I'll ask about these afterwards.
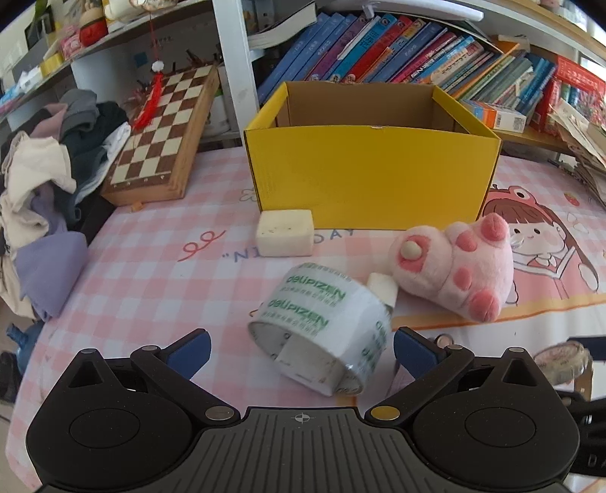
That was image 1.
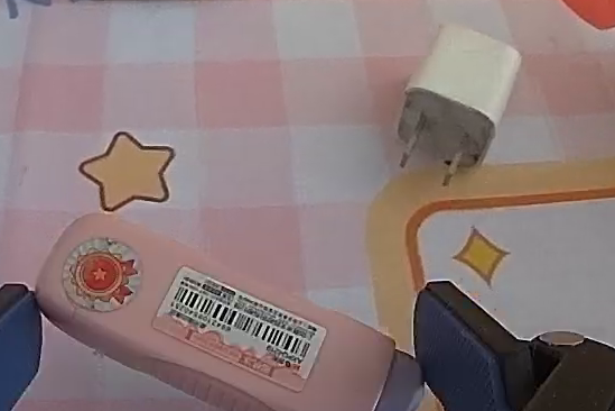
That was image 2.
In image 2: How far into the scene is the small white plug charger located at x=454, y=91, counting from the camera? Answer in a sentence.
Along the camera's viewing axis, the small white plug charger located at x=454, y=91 is 8.4 in out.
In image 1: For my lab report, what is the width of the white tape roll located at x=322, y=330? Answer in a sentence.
The real-world width of the white tape roll located at x=322, y=330 is close to 2.9 in.
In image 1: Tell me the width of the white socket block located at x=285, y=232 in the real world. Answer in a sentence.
The real width of the white socket block located at x=285, y=232 is roughly 2.2 in.
